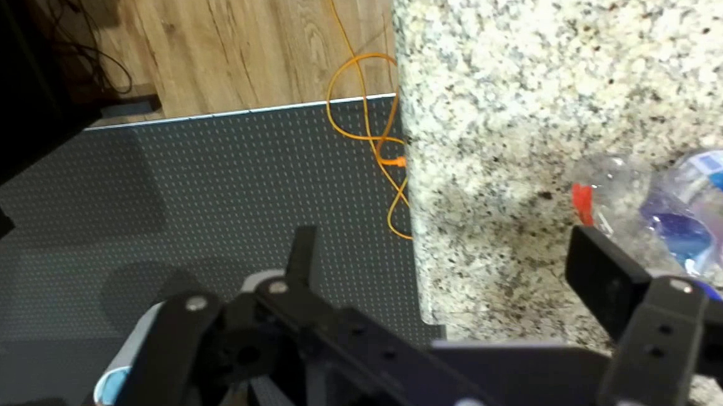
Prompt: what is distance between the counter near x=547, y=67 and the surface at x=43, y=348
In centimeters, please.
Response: 235.5 cm

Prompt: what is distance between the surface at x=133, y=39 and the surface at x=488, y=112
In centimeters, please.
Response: 121.5 cm

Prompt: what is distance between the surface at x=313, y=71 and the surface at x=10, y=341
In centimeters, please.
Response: 183.0 cm

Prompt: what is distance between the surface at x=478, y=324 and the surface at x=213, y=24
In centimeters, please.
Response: 109.1 cm

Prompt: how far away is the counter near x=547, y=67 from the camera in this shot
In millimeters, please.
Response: 390 mm

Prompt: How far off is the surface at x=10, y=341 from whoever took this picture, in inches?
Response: 78.6 in

